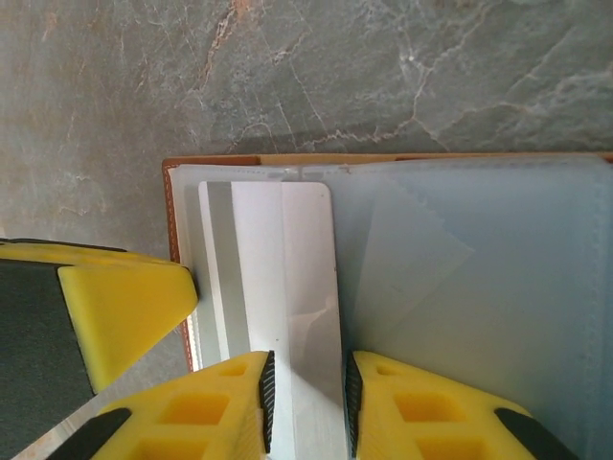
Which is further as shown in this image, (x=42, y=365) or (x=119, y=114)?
(x=119, y=114)

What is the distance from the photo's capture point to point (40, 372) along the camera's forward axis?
95 mm

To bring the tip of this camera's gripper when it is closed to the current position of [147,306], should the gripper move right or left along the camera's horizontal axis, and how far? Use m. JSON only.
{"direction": "left", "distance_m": 0.049}

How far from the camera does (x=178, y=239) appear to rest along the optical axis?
138 mm

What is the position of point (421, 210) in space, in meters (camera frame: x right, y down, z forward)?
(0.021, -0.003, 0.070)

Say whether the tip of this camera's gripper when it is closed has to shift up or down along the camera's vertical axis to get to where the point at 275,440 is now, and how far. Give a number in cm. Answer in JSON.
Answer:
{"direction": "down", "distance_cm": 2.7}

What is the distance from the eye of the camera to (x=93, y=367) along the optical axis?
0.323 feet

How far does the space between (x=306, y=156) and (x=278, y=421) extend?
7.4 cm

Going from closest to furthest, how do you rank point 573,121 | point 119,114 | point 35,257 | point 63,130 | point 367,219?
point 573,121 → point 367,219 → point 35,257 → point 119,114 → point 63,130

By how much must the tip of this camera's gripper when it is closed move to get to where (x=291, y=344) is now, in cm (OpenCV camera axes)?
(-0.5, -0.5, 0.2)

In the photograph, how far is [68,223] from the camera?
266 mm

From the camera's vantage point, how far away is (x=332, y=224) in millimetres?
84

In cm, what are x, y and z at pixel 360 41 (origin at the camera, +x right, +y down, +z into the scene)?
(1.1, -3.9, 7.8)

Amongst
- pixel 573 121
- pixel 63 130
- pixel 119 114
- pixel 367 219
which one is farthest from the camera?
pixel 63 130

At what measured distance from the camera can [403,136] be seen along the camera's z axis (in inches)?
3.00

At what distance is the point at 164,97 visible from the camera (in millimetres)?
136

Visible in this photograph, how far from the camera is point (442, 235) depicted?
0.07 meters

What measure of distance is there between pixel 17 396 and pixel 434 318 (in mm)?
102

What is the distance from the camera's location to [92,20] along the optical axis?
16.2cm

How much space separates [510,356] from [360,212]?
0.04 metres

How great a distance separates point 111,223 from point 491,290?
0.20 m

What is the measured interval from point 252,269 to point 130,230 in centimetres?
11.4

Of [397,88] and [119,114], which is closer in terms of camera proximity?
[397,88]

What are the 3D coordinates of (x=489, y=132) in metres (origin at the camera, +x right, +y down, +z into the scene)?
(0.031, -0.016, 0.065)

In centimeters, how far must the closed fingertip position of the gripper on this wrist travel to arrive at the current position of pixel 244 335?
2.7

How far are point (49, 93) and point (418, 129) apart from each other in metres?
0.24

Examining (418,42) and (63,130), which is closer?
(418,42)
